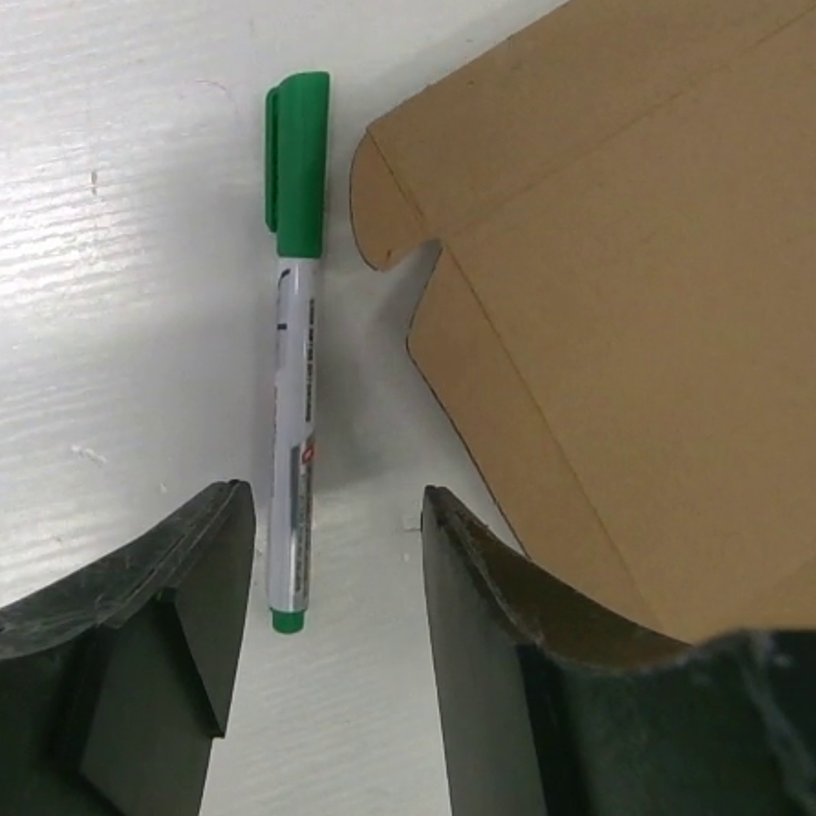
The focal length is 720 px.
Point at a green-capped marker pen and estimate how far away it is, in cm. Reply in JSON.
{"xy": [293, 337], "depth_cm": 17.6}
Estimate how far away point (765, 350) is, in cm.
18.2
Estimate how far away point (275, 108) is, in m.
0.167
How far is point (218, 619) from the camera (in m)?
0.109
